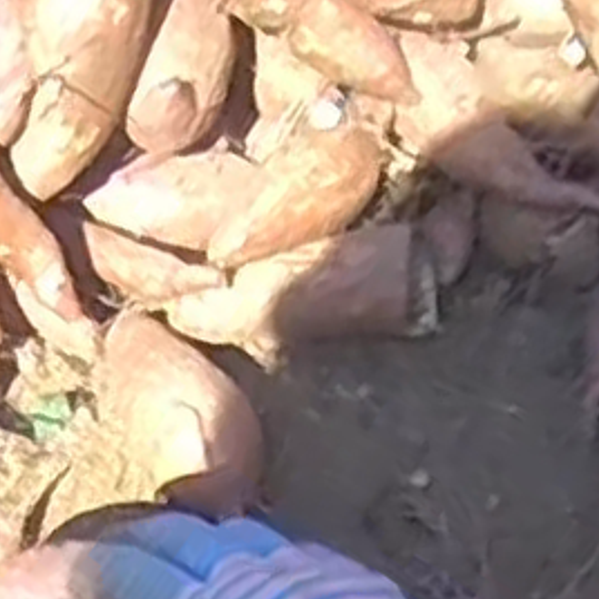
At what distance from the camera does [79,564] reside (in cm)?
38.1

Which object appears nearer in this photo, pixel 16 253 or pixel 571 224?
pixel 16 253

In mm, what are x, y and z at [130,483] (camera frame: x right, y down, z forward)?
(-68, 74, 546)

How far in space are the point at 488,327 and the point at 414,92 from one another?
0.11m

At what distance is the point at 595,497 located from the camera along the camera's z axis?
1.844ft

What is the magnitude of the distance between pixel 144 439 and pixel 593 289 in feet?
0.69

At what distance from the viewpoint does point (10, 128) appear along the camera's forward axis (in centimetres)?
52.9

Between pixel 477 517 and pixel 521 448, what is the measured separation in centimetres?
4.1

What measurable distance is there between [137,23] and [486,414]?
21.5cm

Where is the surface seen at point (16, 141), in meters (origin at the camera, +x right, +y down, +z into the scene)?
(-0.110, -0.061, 0.536)

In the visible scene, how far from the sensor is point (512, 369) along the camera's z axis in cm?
60.5

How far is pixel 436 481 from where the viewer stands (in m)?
0.56

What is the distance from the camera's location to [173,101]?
0.54 m

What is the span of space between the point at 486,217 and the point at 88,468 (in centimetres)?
20.8

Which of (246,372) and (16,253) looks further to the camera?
(246,372)

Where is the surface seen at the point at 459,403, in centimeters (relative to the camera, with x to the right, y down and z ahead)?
(6.8, 4.4, 59.0)

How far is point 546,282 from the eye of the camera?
0.60m

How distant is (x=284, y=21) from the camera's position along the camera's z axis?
594 millimetres

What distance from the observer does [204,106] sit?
0.56 metres
